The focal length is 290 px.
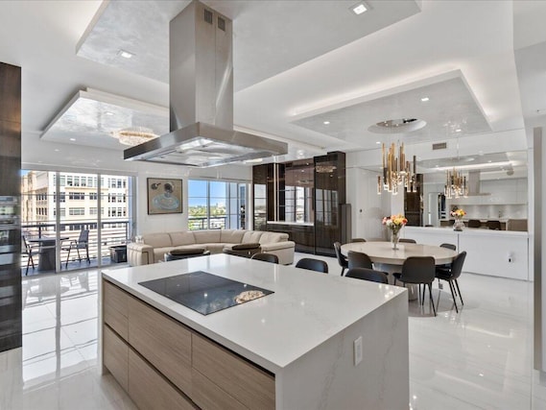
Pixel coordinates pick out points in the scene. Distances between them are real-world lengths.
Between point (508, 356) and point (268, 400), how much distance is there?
2872 millimetres

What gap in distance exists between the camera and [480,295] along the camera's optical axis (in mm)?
4522

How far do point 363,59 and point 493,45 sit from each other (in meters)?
1.17

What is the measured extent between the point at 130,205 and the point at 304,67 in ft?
20.8

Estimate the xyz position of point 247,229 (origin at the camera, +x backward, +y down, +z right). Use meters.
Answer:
(-10.39, 0.84, -0.90)

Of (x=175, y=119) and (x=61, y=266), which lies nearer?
(x=175, y=119)

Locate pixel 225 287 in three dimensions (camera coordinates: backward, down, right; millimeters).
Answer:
(-2110, 587, -332)

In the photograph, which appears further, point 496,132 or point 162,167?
point 162,167

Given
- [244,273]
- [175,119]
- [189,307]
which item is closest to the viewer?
[189,307]

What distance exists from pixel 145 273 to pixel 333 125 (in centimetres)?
360

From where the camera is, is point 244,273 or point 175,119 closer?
point 175,119

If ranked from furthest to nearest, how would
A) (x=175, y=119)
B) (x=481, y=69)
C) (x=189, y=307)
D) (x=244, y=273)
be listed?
1. (x=481, y=69)
2. (x=244, y=273)
3. (x=175, y=119)
4. (x=189, y=307)

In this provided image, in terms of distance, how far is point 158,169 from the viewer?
8069 millimetres

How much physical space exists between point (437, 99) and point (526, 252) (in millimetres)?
3807

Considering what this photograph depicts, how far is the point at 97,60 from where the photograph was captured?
2.53 m

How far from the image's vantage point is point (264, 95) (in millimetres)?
4117

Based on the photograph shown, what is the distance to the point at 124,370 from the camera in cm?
226

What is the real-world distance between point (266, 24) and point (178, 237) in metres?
6.31

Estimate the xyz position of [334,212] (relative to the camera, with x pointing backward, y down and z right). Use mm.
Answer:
(-8352, 219, 1760)

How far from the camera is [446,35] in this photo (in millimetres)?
2552

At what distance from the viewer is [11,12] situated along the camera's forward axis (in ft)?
7.82

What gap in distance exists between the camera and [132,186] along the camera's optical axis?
25.8 ft

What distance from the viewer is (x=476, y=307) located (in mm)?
3999
